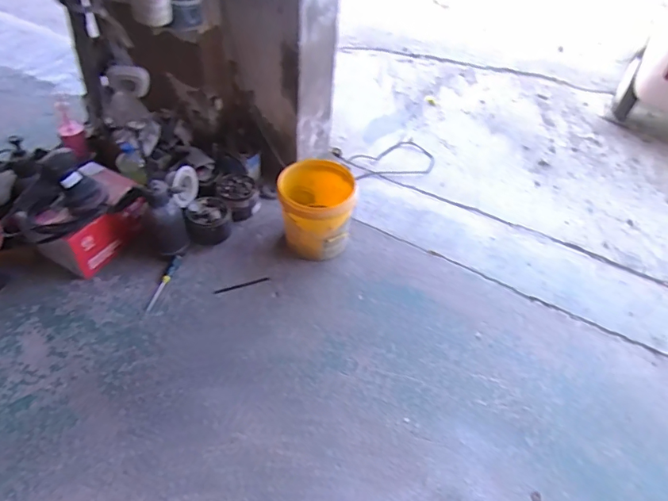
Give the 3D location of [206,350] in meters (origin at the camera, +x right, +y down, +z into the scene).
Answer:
(-0.372, 0.293, 1.348)

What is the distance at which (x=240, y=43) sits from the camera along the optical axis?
157.6 cm

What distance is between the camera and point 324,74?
1756 mm

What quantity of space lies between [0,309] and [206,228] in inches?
25.95

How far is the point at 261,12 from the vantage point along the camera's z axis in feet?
4.79

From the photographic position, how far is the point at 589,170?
225.4 cm

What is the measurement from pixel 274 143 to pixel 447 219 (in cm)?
74.7

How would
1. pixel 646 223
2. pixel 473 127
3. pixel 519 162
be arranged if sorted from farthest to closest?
pixel 473 127, pixel 519 162, pixel 646 223

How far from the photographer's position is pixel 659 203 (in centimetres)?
210.2

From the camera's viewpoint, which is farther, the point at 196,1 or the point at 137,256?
the point at 137,256

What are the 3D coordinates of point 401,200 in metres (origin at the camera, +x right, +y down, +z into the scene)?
(0.283, -0.210, 1.927)

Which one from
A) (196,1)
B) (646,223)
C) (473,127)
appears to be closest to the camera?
(196,1)

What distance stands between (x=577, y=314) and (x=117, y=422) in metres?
1.44

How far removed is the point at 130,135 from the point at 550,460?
160.9 centimetres

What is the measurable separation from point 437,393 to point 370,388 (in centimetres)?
19.2

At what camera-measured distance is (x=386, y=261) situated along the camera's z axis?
161.6cm

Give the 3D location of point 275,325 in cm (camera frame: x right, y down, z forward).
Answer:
(-18.1, 23.2, 143.0)

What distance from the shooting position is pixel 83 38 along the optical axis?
1.64 metres

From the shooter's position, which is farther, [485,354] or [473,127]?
[473,127]

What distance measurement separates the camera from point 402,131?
94.71 inches

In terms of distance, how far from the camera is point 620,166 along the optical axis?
2316mm

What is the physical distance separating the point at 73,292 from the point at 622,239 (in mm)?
2041

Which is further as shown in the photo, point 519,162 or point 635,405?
point 519,162
